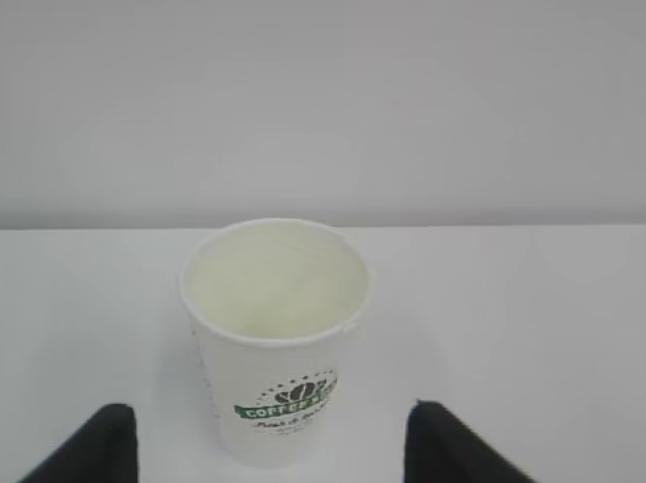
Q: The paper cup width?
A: Approximately 7.3 cm.
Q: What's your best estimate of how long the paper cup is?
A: About 11.0 cm, I think.
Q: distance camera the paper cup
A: The camera is 34.4 cm from the paper cup.
